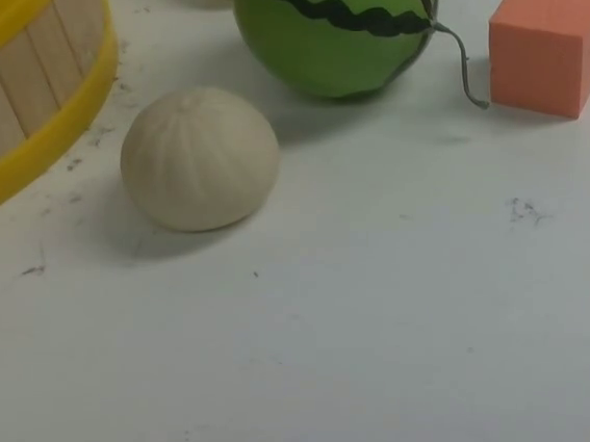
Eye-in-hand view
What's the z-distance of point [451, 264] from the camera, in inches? 11.4
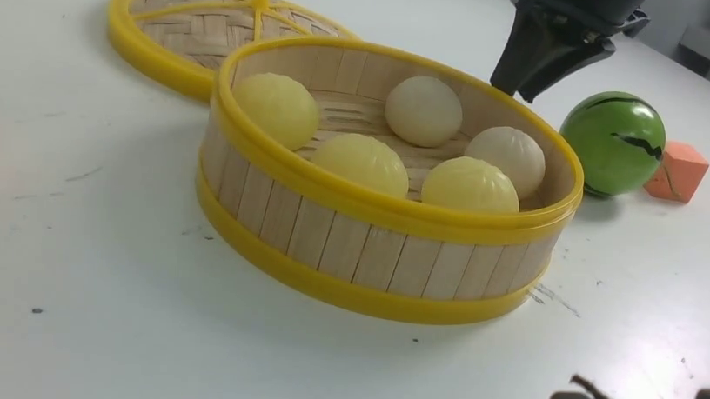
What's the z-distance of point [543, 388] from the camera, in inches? 15.3
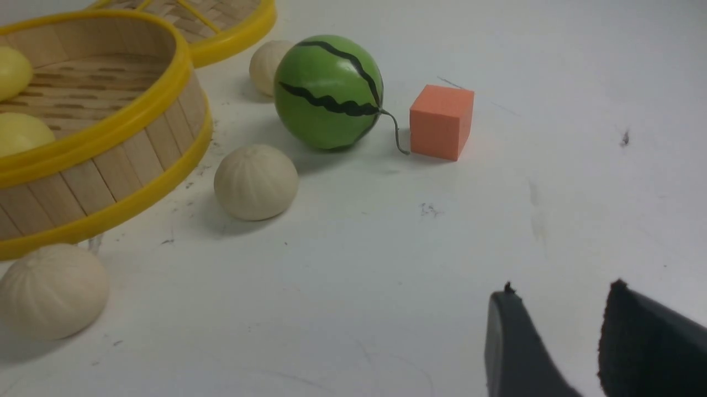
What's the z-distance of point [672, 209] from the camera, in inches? 11.5
